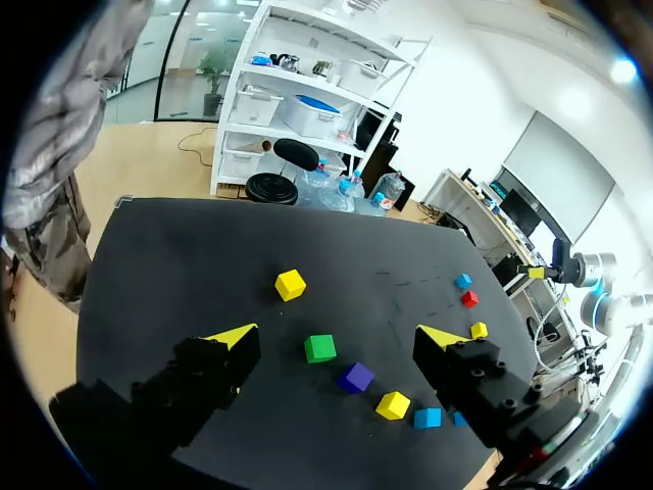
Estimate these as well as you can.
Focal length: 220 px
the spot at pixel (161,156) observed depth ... 142.5 centimetres
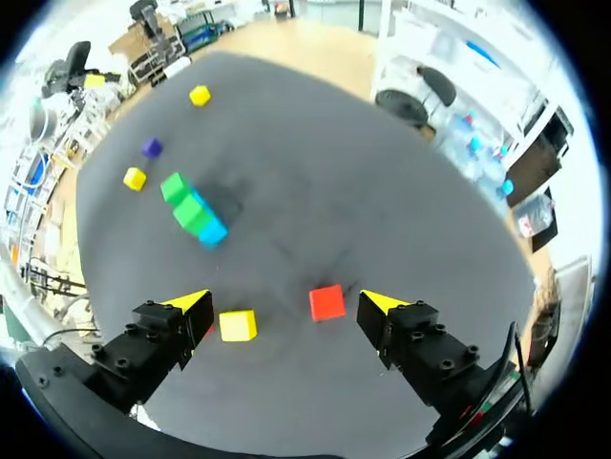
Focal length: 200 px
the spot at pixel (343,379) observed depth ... 17.6 centimetres
